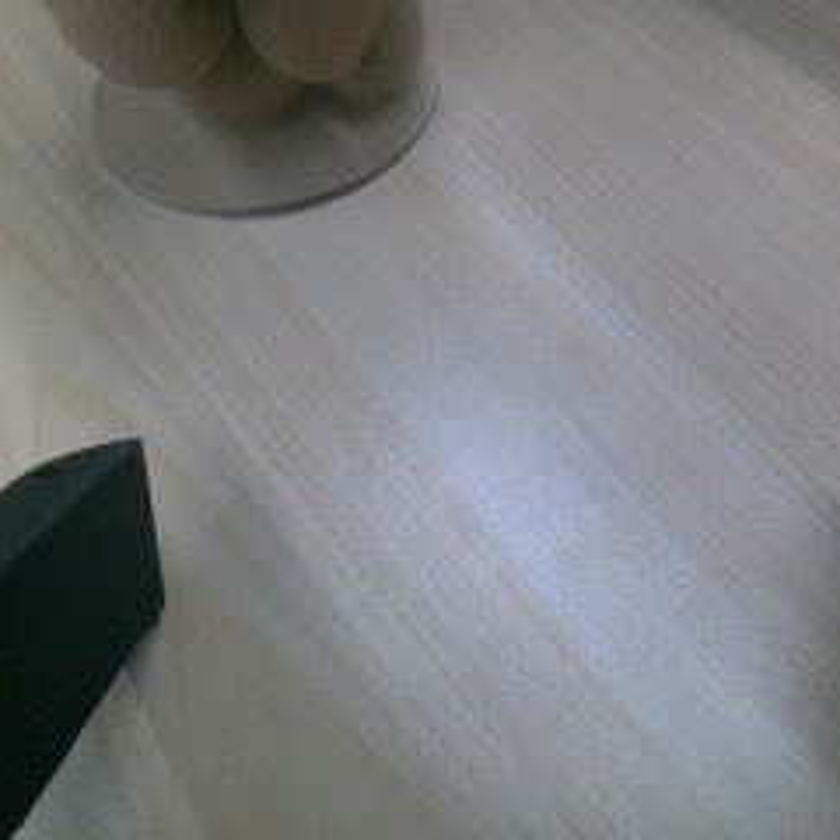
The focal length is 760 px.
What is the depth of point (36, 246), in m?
0.161
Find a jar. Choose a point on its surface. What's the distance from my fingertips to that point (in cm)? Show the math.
Where the fingertips would meet: at (517, 464), depth: about 11.2 cm
Jar: at (260, 96), depth: about 17.2 cm
Ahead = object depth - fingertip depth = 17.2 - 11.2 = 6.0 cm
Right of the fingertips: about -5.3 cm
Down from the fingertips: about -8.0 cm
Straight-line distance = sqrt(ahead^2 + right^2 + down^2) = sqrt(6.0^2 + (-5.3)^2 + (-8.0)^2) = 11.3 cm
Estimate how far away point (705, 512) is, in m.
0.132
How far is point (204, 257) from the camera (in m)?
0.159
